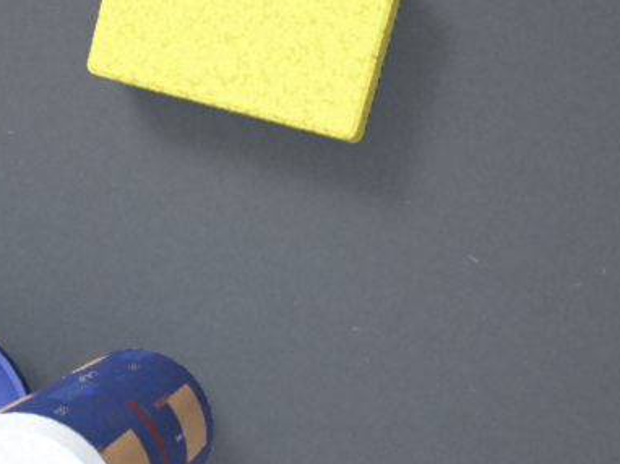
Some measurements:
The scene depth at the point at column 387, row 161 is 14.6 inches.
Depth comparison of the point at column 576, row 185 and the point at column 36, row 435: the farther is the point at column 576, row 185.
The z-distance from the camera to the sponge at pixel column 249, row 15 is 13.2 inches.
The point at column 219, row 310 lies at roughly 15.0 inches from the camera.
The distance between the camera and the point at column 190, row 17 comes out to 13.3 inches.
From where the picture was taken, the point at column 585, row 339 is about 14.3 inches away.
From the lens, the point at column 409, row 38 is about 14.4 inches away.
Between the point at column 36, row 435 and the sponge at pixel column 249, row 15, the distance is 6.5 inches.
